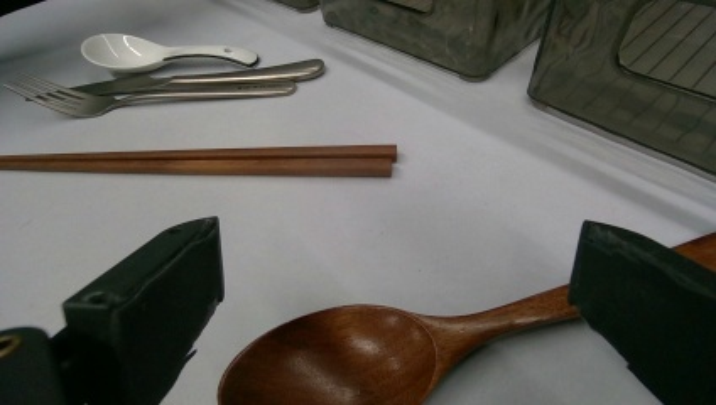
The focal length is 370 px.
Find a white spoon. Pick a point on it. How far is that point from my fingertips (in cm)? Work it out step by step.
Where the fingertips would meet: pixel (386, 231), depth ≈ 11.2 cm
White spoon: pixel (120, 53), depth ≈ 27.2 cm
Forward = object depth - fingertip depth = 27.2 - 11.2 = 16.0 cm
Right of the fingertips ≈ -18.6 cm
Down from the fingertips ≈ -12.1 cm
Distance = sqrt(forward^2 + right^2 + down^2) = sqrt(16.0^2 + (-18.6)^2 + (-12.1)^2) = 27.4 cm
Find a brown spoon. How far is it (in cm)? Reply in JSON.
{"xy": [358, 355], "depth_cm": 11.3}
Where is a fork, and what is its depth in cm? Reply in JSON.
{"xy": [80, 105], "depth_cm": 25.3}
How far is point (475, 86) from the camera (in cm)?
20.7
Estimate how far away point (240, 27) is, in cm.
30.4
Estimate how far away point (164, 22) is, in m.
0.337
